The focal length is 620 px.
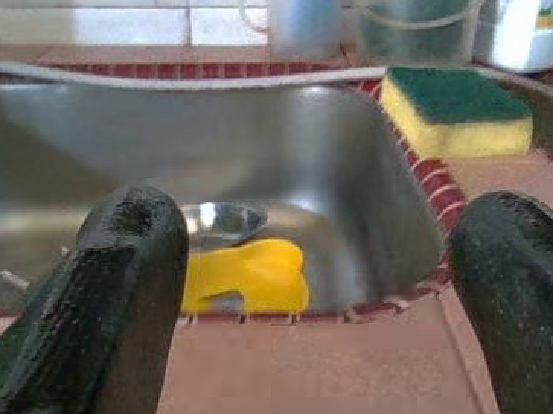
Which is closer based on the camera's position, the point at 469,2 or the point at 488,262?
the point at 488,262

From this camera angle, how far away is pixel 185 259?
0.104 meters

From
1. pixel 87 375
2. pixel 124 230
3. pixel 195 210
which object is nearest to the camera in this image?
pixel 87 375

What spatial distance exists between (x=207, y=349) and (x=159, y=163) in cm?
35.1

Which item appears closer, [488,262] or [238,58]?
[488,262]

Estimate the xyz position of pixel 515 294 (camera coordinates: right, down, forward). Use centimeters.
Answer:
(3.1, 1.1, 8.1)

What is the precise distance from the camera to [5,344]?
0.066 meters

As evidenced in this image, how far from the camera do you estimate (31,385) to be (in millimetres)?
61

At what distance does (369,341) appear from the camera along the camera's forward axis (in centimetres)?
22.5

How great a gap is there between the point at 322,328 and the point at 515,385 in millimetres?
153

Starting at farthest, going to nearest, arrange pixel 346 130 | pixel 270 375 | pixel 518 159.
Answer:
pixel 346 130 → pixel 518 159 → pixel 270 375

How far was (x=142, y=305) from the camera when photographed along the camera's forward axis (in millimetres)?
76

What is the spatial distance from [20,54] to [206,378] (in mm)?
460

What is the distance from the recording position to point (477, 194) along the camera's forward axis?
0.326 metres

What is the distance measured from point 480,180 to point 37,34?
1.455 ft

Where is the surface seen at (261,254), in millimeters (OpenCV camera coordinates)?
(-11, 34, 455)

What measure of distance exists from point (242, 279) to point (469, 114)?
7.48 inches

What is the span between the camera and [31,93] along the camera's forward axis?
0.518 metres

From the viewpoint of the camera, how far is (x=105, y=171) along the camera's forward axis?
55.3 cm

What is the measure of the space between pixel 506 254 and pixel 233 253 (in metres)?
0.376

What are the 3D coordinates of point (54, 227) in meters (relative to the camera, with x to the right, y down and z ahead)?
(-0.201, 0.018, 0.558)

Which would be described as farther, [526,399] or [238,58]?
[238,58]

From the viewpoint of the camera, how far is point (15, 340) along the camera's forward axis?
0.216 feet
